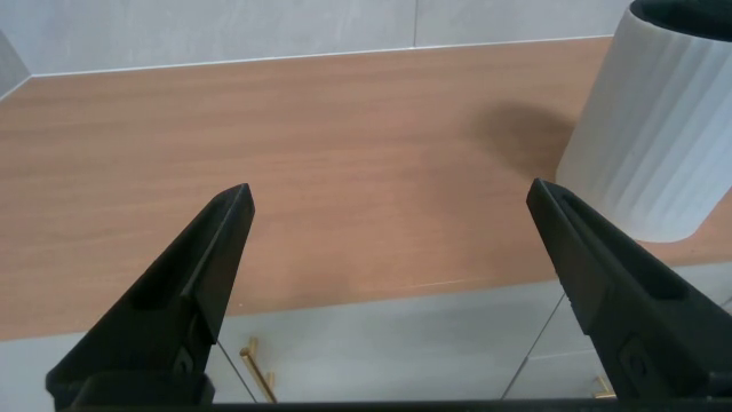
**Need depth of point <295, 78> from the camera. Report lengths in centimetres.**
59cm

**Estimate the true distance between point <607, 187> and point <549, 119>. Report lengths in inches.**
6in

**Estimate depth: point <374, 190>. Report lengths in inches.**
16in

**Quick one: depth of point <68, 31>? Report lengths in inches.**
25in

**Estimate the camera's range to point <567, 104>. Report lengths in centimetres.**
54cm

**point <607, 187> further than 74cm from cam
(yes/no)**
No

